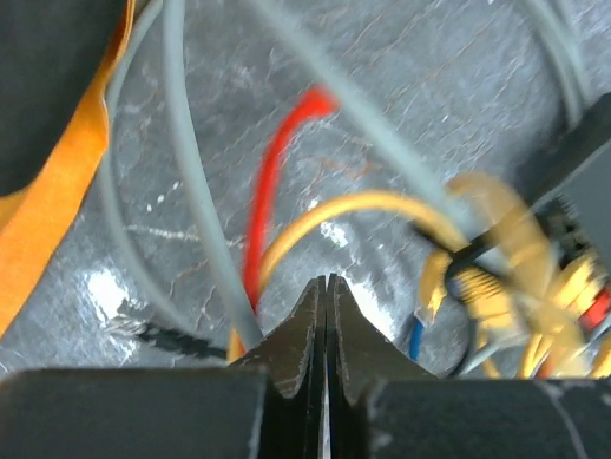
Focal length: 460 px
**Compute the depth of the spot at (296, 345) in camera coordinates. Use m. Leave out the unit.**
0.091

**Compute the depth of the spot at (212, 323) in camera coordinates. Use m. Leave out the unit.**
0.243

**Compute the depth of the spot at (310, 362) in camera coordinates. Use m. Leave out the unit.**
0.083

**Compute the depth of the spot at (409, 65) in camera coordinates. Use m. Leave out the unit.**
0.268

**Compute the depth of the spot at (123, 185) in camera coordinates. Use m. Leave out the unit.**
0.229

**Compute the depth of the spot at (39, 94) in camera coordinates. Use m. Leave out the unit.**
0.172

